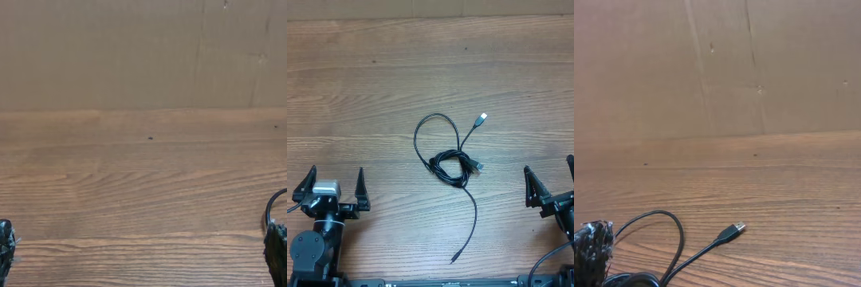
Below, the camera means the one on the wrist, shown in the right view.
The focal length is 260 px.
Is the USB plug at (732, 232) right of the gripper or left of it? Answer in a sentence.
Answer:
The side of the gripper that the USB plug at (732, 232) is on is the left.
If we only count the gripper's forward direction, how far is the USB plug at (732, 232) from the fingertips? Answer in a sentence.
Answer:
Only counting the approach direction, the USB plug at (732, 232) is forward of the fingertip plane by 19.9 centimeters.
